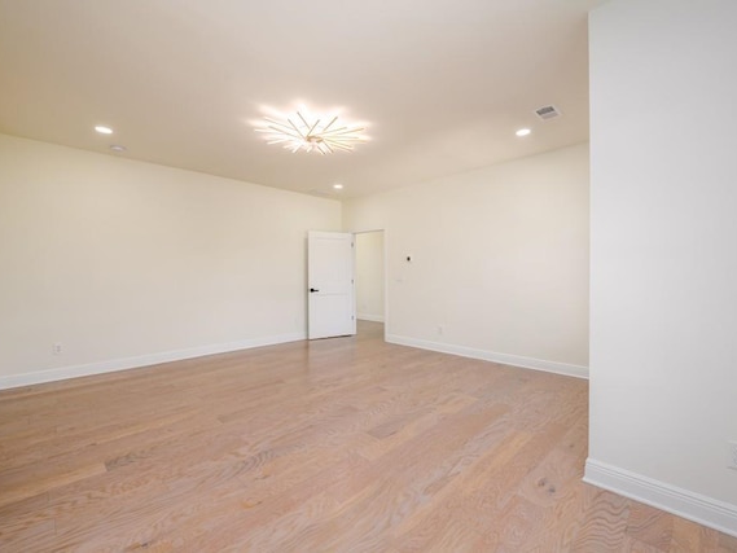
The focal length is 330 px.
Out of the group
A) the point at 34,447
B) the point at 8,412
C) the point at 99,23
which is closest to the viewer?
the point at 99,23

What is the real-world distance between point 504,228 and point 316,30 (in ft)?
11.1

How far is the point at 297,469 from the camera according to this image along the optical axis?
213cm

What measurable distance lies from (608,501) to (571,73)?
2.87 metres

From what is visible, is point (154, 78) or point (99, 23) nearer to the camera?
point (99, 23)

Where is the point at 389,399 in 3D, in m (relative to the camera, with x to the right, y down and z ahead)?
(0.21, 1.22, 3.26)

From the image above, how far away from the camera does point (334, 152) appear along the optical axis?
4.14m

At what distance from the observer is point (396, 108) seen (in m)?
3.00

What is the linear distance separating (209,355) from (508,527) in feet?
15.4

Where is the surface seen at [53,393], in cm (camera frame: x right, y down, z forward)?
(-332, 123, 360)

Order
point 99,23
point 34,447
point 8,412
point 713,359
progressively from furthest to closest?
point 8,412, point 34,447, point 99,23, point 713,359

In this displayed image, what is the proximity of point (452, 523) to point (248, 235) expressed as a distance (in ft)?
16.6

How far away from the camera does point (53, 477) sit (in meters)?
2.12

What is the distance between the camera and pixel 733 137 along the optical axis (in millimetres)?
1485

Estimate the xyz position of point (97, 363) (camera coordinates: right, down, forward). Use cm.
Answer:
(-339, 109, 426)

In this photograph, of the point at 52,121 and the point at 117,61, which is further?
the point at 52,121

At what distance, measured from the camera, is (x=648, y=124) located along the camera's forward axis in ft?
5.58

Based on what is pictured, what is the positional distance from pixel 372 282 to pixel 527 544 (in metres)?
7.20

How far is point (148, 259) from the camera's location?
183 inches

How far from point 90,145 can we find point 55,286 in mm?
1721

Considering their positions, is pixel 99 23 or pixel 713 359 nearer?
pixel 713 359

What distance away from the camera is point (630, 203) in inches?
69.0

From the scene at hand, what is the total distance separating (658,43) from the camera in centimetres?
168
